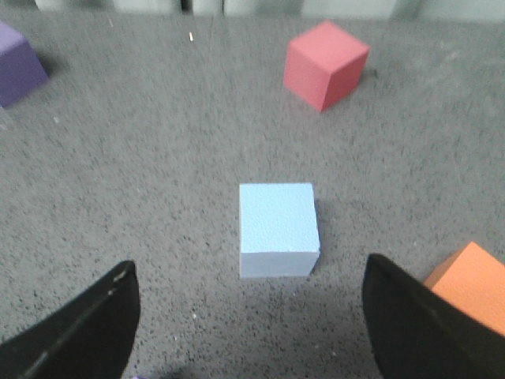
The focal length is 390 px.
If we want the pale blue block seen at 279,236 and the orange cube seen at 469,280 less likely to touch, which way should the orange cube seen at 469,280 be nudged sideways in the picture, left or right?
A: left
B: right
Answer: B: right
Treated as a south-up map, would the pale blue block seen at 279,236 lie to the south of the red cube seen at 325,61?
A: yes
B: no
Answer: B: no
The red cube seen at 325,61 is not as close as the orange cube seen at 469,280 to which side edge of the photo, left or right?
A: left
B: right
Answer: B: right
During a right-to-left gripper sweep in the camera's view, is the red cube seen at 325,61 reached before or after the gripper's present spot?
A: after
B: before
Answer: B: before
